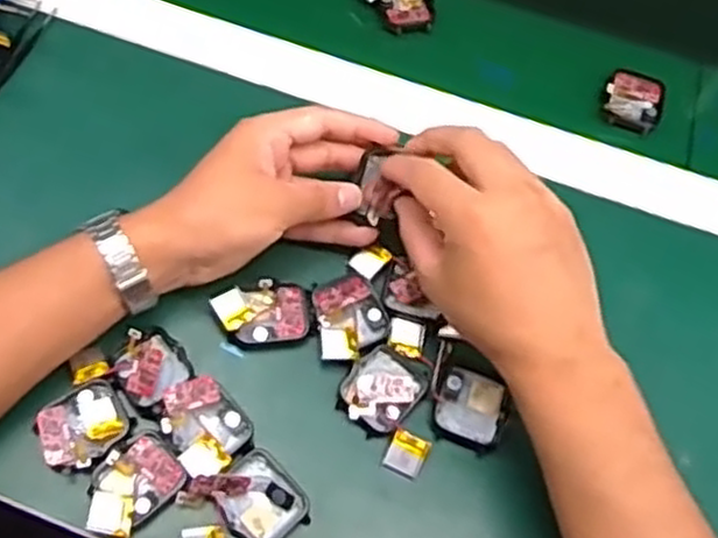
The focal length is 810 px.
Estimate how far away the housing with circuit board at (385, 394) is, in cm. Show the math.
Endpoints: (420, 359), (373, 432)
Physical size ≈ 4.8 cm
Apparent size = √((420 − 373)² + (432 − 359)²) = 87 px
Depth = focal length × physical size / apparent size = 810 × 4.8 / 87 = 44.7 cm
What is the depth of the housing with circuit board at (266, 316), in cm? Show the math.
Endpoints: (211, 312), (311, 312)
Physical size ≈ 5.7 cm
Apparent size = 311 − 211 = 100 px
Depth = focal length × physical size / apparent size = 810 × 5.7 / 100 = 46.2 cm
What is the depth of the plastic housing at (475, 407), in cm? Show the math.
Endpoints: (433, 395), (505, 419)
Physical size ≈ 4.2 cm
Apparent size = √((505 − 433)² + (419 − 395)²) = 76 px
Depth = focal length × physical size / apparent size = 810 × 4.2 / 76 = 44.8 cm
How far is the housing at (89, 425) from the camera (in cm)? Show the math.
Endpoints: (41, 454), (124, 400)
Physical size ≈ 5.3 cm
Apparent size = √((124 − 41)² + (454 − 400)²) = 99 px
Depth = focal length × physical size / apparent size = 810 × 5.3 / 99 = 43.4 cm
